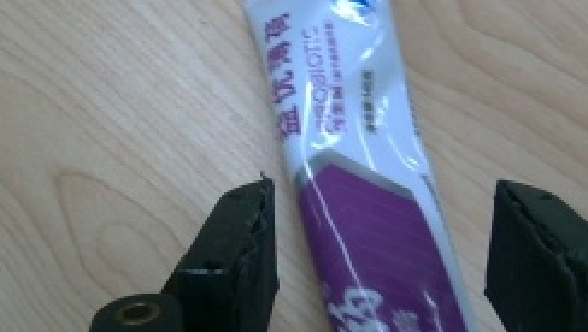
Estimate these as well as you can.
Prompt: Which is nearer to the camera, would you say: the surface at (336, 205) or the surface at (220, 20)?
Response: The surface at (336, 205).

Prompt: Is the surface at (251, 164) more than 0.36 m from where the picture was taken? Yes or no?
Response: No.

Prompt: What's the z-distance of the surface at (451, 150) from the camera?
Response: ~0.150 m.

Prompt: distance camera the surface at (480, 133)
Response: ~0.151 m.

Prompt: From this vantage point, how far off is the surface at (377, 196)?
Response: ~0.130 m.

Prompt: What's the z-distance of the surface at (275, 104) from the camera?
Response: ~0.146 m.

